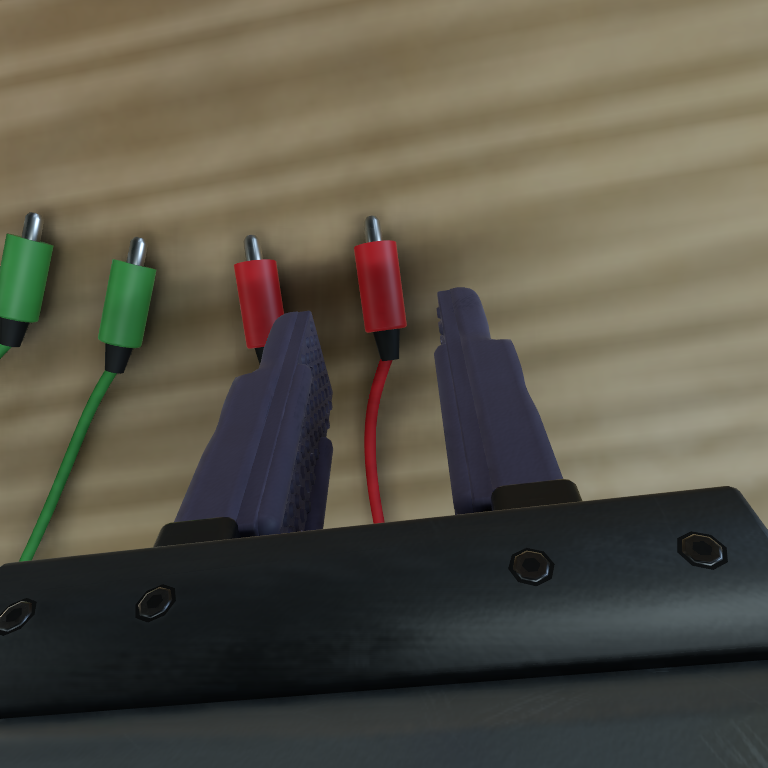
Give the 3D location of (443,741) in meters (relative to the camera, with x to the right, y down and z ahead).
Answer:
(0.005, 0.030, 0.046)

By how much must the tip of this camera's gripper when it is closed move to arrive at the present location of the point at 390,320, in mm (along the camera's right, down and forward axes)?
(3, -9, 22)

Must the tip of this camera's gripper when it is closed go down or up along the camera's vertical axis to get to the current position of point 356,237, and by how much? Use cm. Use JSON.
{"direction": "up", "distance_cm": 3.9}

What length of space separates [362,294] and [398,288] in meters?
0.012

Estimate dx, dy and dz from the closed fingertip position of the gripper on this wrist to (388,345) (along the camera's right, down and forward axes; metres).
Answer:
(0.002, -0.002, 0.026)

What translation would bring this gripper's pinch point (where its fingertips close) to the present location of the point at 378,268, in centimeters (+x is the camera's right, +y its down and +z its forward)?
(-0.1, -2.6, 2.1)

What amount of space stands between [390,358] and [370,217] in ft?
0.151

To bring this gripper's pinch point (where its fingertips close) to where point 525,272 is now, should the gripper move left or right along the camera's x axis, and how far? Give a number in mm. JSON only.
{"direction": "right", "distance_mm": 48}

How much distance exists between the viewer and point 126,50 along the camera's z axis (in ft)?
0.615

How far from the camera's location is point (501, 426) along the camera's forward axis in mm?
93

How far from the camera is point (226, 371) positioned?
19.6 centimetres

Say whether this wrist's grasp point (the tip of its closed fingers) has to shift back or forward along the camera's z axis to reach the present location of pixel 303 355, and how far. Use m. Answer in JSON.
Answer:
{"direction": "back", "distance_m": 0.023}

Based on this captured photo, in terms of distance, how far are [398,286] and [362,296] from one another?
0.040 ft

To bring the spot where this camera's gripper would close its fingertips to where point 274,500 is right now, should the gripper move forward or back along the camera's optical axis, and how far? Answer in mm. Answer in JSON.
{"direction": "back", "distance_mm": 63}

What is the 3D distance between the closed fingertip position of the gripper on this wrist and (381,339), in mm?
26

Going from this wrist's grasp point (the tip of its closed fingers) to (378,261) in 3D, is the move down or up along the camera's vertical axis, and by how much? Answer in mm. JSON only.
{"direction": "up", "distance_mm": 28}

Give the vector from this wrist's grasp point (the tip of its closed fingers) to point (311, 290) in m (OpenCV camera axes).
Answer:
(-0.025, -0.021, 0.037)

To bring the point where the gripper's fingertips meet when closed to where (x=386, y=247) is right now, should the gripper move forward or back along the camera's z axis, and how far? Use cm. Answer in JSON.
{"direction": "forward", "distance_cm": 2.1}

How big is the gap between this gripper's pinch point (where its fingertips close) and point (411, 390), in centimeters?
4.1

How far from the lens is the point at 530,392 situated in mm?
187
